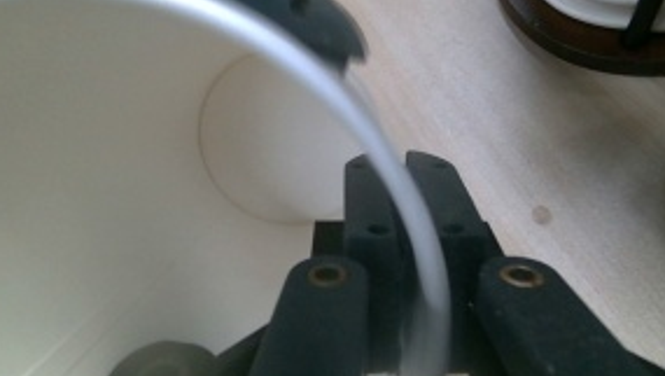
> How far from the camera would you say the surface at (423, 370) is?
3.1 inches
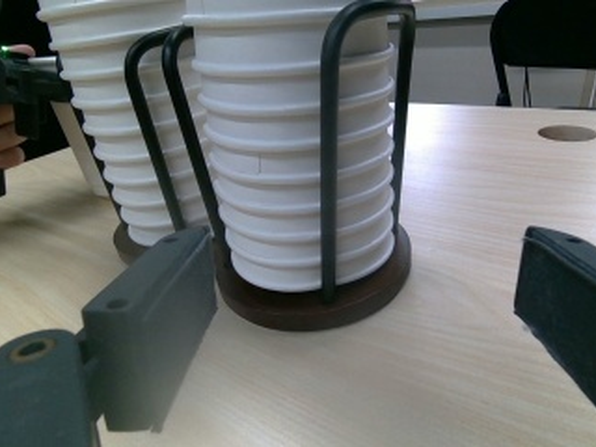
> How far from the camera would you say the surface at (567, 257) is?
3.1 inches
